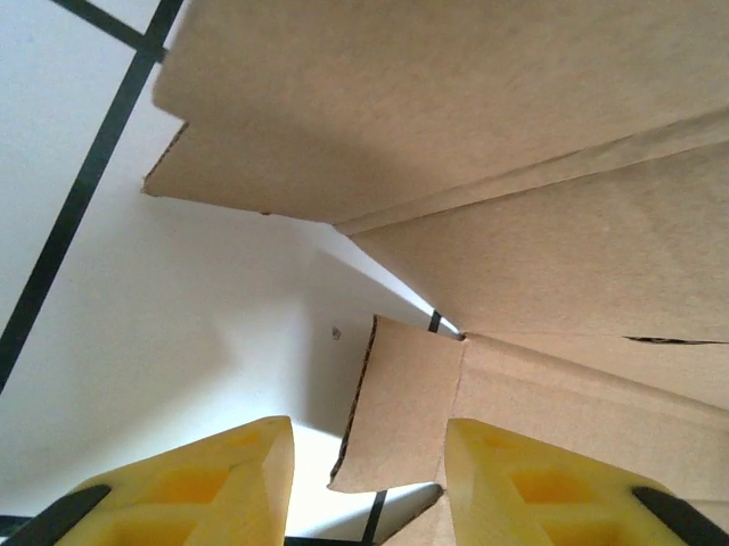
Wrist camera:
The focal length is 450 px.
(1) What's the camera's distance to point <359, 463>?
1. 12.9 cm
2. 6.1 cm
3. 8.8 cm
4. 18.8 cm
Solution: 1
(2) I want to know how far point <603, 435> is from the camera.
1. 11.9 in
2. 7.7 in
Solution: 2
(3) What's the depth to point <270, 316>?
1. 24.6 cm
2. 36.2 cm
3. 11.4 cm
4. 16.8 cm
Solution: 3
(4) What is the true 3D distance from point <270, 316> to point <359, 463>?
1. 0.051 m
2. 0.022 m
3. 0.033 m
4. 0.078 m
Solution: 1
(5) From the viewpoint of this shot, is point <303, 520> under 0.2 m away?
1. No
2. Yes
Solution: 2
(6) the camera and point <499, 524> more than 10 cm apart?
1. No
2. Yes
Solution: 1
